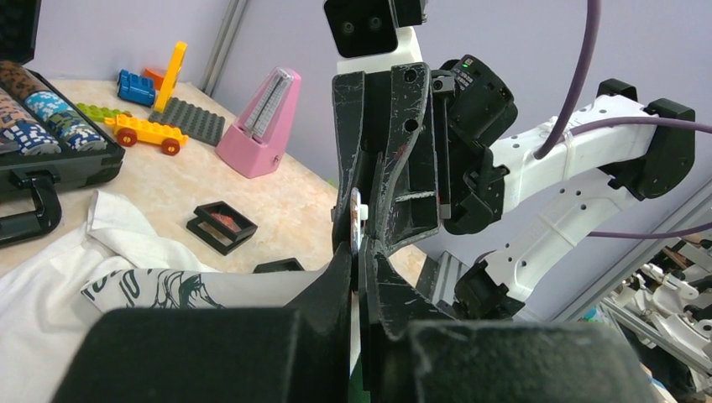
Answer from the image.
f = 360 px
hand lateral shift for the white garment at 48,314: 28 cm to the left
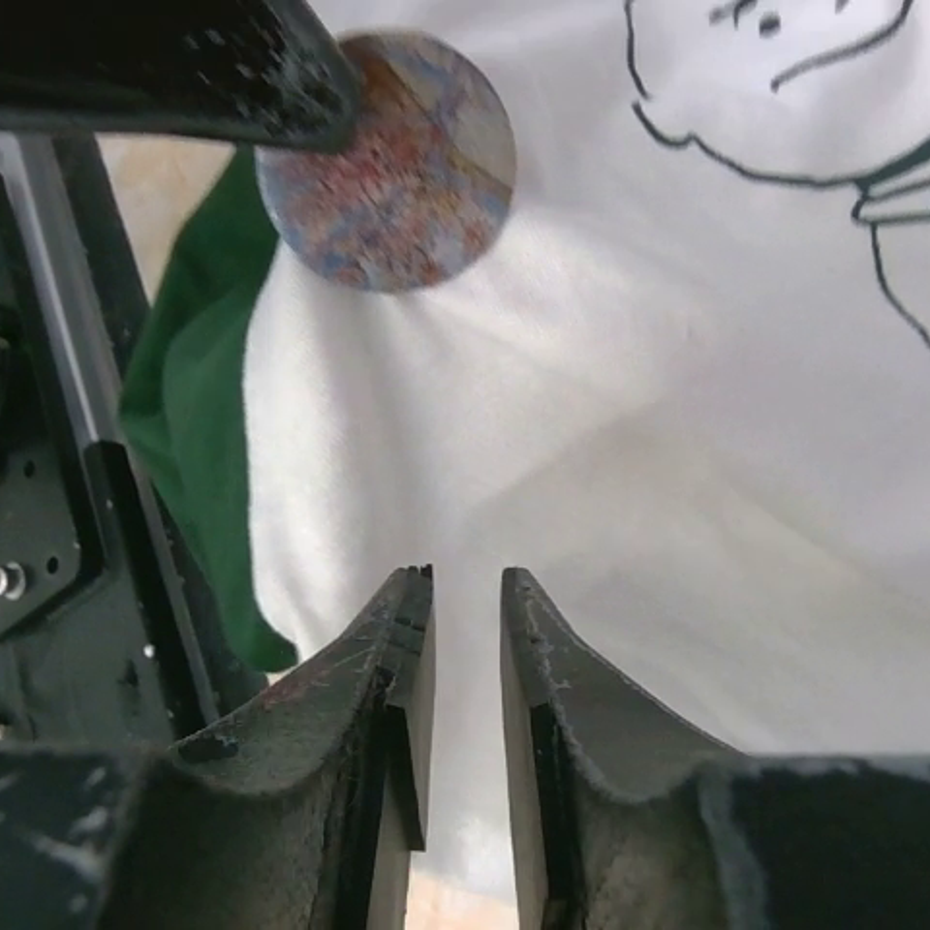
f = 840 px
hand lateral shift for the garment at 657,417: 5 cm to the right
